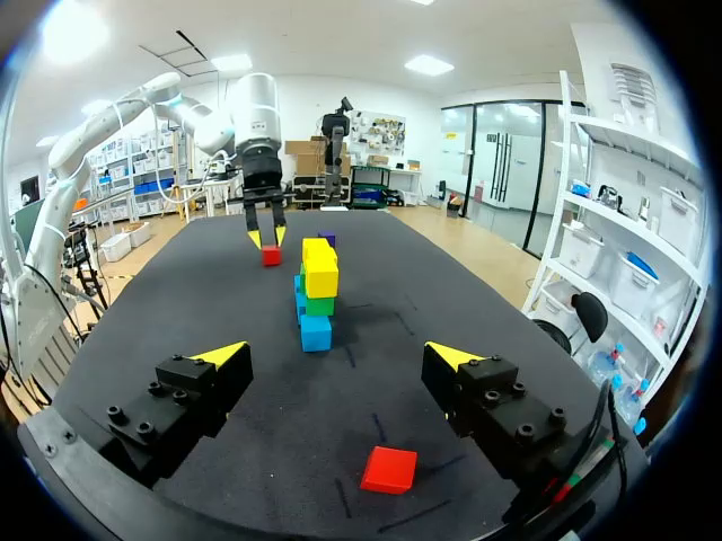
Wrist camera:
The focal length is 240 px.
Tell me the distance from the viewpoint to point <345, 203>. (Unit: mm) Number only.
3847

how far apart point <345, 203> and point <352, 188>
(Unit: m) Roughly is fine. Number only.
0.35

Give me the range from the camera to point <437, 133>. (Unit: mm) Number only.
4299

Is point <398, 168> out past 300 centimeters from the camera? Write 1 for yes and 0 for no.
1

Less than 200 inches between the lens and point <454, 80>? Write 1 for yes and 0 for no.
1

